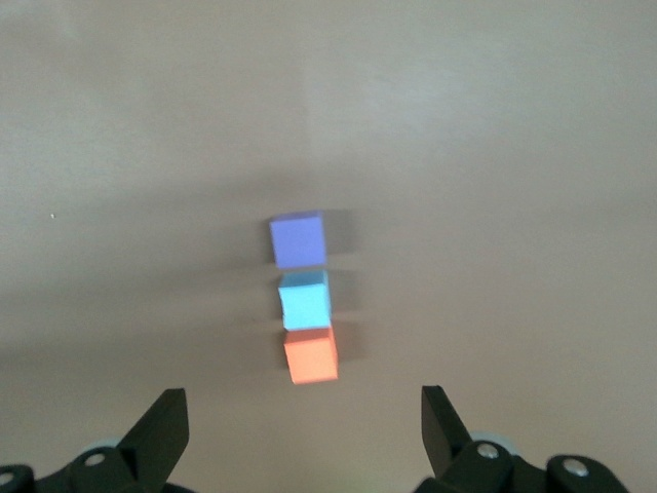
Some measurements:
Q: Looking at the image, is the blue block at x=302, y=290 situated on the gripper's left or right?
A: Going by the photo, left.
Q: How much space is there between your fingertips and the orange block at x=311, y=351? I need it in mm.
A: It's 387 mm.
Q: If the gripper moves 150 mm in the direction it points, is it still short of the blue block at x=302, y=290, or not? Write 1 for yes and 0 for no.
A: 1
